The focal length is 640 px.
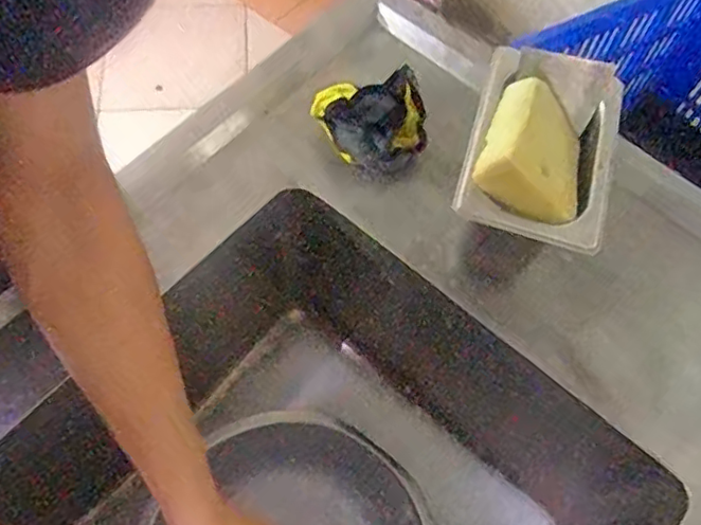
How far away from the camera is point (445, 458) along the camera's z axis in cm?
82.0

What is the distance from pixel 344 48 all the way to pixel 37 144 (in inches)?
18.20

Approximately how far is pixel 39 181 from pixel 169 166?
1.179ft

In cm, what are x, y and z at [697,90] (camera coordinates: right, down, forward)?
(73.0, -36.2, 134.1)

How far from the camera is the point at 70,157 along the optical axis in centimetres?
36.9

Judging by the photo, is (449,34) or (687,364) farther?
(449,34)

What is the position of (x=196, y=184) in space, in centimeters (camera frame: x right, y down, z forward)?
(-17.6, -8.9, 72.6)

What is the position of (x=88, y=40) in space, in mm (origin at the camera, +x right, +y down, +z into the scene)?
(-137, -116, 334)

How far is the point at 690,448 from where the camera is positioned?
53.8 cm

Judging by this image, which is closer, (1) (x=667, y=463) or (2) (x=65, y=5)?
(2) (x=65, y=5)

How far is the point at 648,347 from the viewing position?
585 millimetres

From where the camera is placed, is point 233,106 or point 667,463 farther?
point 233,106

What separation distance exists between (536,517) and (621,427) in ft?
0.841

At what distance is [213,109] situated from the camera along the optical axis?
715 mm

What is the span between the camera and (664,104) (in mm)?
1421

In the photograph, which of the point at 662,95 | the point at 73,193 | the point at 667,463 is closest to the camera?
the point at 73,193

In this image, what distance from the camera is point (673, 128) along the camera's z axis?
143.8 centimetres

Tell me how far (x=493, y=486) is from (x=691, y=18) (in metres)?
0.979

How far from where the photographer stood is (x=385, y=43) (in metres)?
0.738

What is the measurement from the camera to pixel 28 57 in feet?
1.113

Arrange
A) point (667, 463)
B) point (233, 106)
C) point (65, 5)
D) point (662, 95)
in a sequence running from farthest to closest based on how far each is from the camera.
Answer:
point (662, 95), point (233, 106), point (667, 463), point (65, 5)

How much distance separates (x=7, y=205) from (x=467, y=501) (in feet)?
2.090

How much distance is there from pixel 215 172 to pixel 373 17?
0.260 meters
